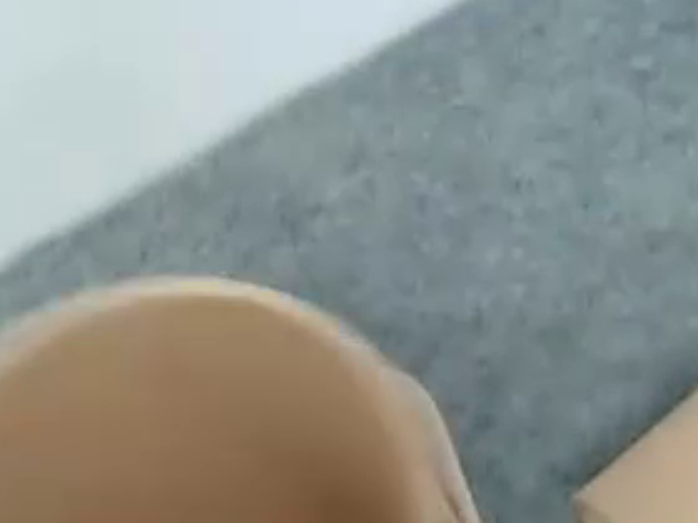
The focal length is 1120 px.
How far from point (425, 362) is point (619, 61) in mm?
149

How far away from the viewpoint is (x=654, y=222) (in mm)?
387

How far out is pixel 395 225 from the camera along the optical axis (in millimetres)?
400

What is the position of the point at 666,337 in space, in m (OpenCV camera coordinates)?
(0.103, 0.024, 0.360)

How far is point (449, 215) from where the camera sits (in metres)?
0.399

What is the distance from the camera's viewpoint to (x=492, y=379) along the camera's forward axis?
0.358 metres

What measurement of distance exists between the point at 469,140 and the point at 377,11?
7.5 centimetres

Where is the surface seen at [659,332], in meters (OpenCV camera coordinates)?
(0.101, 0.023, 0.361)

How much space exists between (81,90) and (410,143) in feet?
0.386

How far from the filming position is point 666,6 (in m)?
0.447

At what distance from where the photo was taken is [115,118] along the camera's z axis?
16.85 inches

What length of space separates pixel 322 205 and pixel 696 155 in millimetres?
134

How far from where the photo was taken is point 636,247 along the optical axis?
38.2cm

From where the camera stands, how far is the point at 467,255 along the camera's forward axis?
38.8cm
